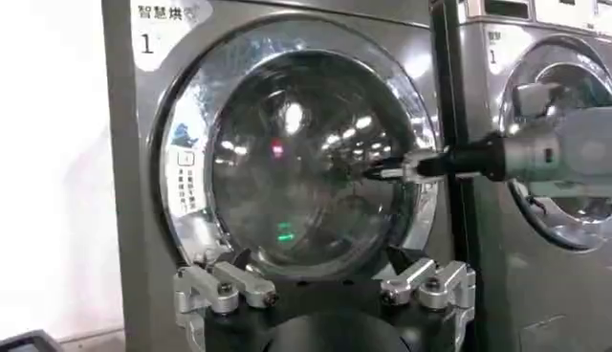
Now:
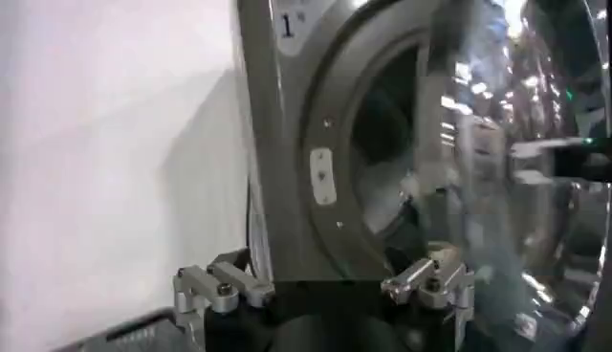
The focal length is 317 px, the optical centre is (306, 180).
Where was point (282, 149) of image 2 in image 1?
[137, 154]
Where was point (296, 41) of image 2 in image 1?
[155, 58]
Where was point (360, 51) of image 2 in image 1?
[218, 73]
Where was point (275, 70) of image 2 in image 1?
[134, 81]
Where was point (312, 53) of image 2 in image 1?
[171, 70]
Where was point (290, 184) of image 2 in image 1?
[143, 186]
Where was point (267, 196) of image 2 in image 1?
[121, 198]
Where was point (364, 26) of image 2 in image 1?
[223, 52]
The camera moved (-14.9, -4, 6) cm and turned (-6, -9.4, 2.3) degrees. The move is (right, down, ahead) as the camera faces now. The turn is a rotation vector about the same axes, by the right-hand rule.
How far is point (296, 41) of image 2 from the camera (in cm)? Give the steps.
Match in image 1: (155, 58)
Lens distortion: small
With the camera's turn undone = (155, 58) rotated by (6, 9.4, -2.3) degrees = (204, 33)
Parallax in x = 204 - 296 = -92 px
Pixels from centre = 204 - 306 = -102 px
Depth = (focal length * move right - pixels from centre * move ahead) / parallax = (317 * (-14.9) - (-102) * 6) / (-92) = (-4723.3 - (-612)) / (-92) = -4111.3 / (-92) = 44.7 cm
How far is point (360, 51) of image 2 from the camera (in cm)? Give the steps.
Match in image 1: (218, 73)
Lens distortion: small
With the camera's turn undone = (218, 73) rotated by (6, 9.4, -2.3) degrees = (265, 41)
Parallax in x = 265 - 360 = -95 px
Pixels from centre = 265 - 306 = -41 px
Depth = (focal length * move right - pixels from centre * move ahead) / parallax = (317 * (-14.9) - (-41) * 6) / (-95) = (-4723.3 - (-246)) / (-95) = -4477.3 / (-95) = 47.1 cm
